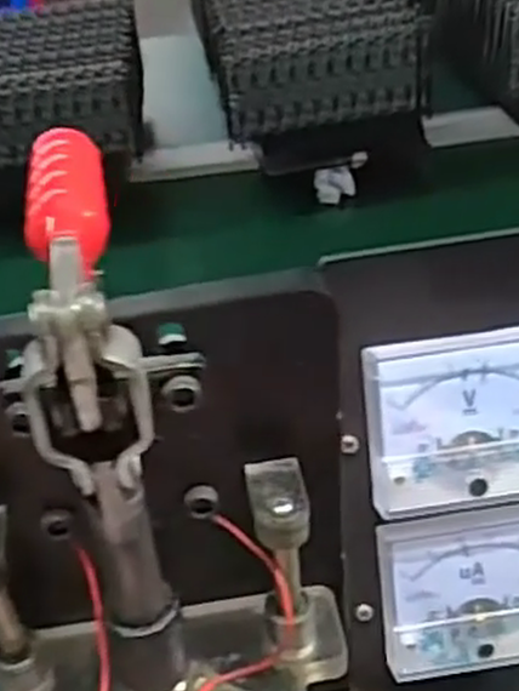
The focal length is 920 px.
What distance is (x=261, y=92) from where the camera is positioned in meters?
0.770

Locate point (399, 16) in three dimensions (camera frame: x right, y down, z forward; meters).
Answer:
(0.116, -0.274, 0.788)

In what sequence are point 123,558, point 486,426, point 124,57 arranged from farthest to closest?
point 124,57 → point 486,426 → point 123,558

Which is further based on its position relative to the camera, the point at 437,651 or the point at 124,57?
the point at 124,57

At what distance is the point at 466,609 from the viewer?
32.3cm

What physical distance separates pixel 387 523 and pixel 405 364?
55 mm

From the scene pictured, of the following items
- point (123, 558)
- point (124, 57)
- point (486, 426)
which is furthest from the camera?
point (124, 57)

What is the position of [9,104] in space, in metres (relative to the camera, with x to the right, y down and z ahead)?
(-0.203, -0.195, 0.744)

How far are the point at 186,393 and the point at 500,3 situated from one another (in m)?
0.678

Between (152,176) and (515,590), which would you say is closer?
(515,590)

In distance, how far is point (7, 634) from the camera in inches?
10.49

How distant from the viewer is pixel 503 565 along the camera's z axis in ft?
1.059

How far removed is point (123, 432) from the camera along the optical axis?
20.4 centimetres

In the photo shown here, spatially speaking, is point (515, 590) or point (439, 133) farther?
point (439, 133)

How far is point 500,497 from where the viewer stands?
0.311 m

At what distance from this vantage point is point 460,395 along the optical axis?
302 millimetres

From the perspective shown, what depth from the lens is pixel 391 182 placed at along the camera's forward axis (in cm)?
78.6

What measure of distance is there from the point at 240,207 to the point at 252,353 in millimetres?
601

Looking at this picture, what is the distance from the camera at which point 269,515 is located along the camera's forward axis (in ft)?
0.826

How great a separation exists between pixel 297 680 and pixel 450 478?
82 millimetres

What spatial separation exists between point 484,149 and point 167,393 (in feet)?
2.052

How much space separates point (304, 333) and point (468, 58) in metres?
0.725

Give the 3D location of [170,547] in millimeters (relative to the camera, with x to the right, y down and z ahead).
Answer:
(-29, 66, 298)
